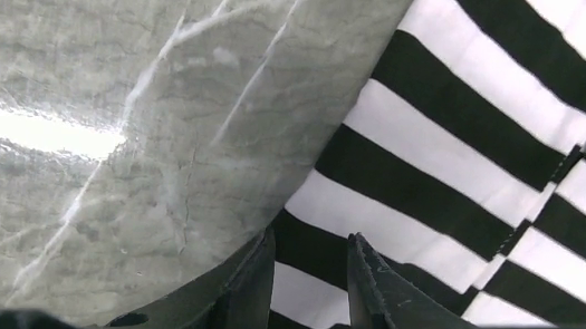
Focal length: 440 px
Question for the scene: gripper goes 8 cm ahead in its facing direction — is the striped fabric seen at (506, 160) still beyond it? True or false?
False

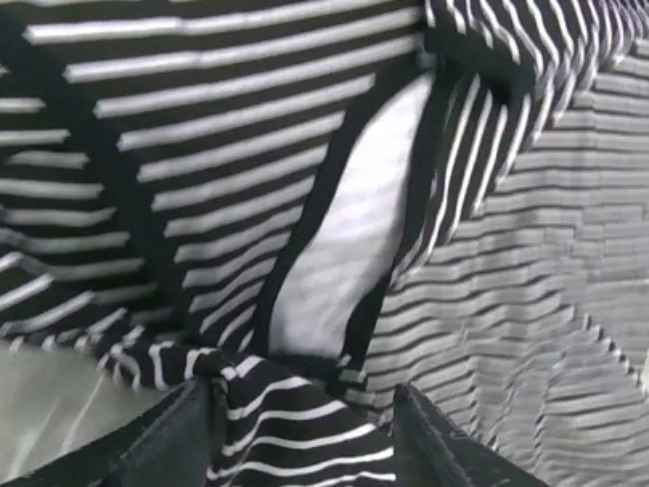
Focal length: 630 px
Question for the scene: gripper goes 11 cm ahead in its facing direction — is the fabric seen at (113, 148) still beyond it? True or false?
False

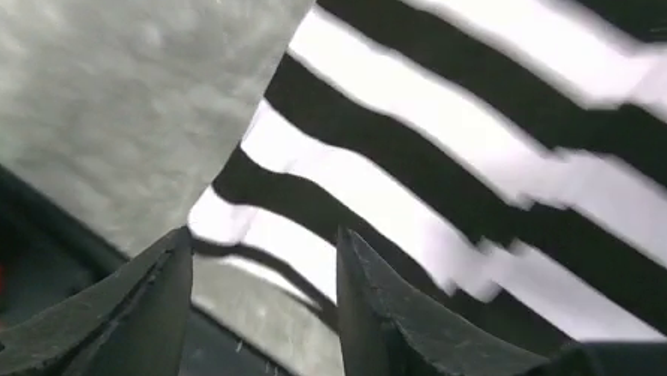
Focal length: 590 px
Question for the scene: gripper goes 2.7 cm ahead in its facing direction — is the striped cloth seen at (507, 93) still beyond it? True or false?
True

